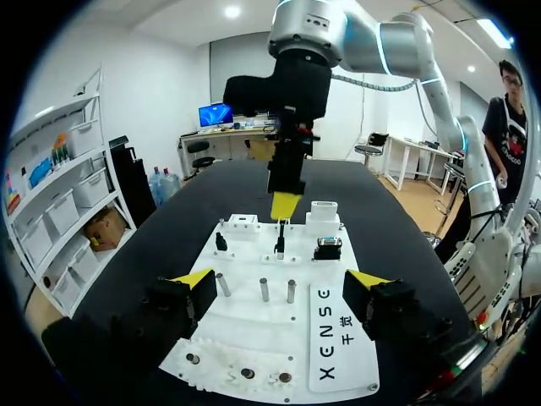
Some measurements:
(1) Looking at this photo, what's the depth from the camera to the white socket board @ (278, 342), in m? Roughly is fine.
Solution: 0.15m.
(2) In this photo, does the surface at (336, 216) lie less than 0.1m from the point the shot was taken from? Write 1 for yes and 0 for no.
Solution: 0
